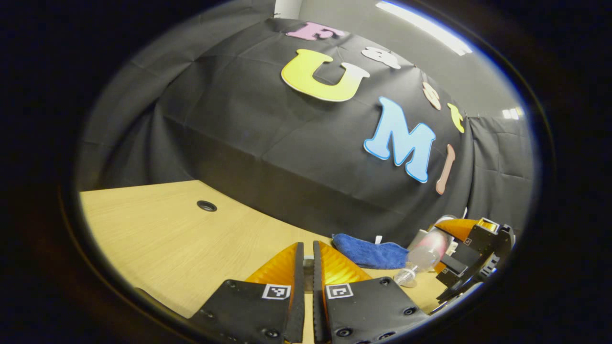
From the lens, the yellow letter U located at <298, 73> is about 474 mm away.
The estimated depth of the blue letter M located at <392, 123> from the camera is 534 mm.
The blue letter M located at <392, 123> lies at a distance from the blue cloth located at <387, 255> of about 588 mm.
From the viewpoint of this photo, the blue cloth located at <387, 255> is 417 mm away.
